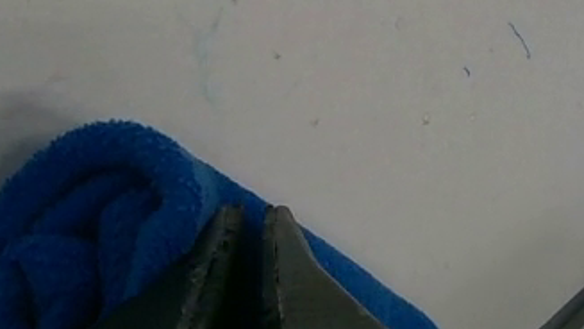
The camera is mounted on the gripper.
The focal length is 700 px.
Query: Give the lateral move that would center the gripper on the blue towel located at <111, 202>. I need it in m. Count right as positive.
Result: -0.025
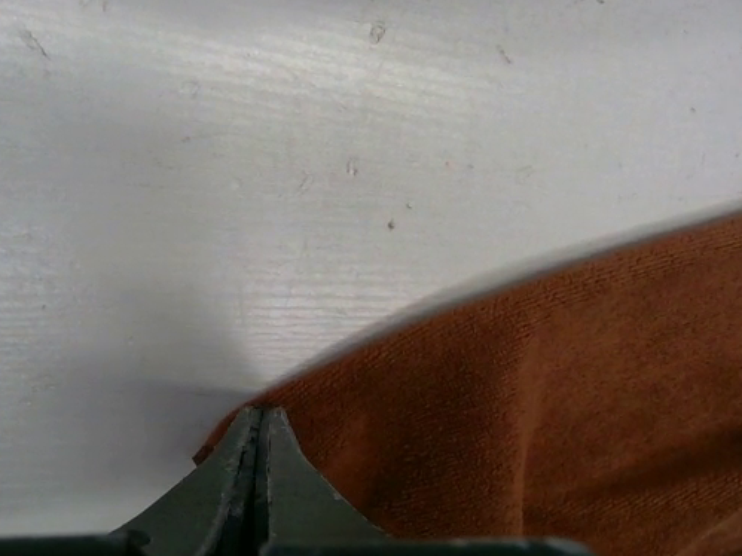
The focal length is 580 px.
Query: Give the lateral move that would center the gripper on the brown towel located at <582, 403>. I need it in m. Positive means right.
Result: 0.097
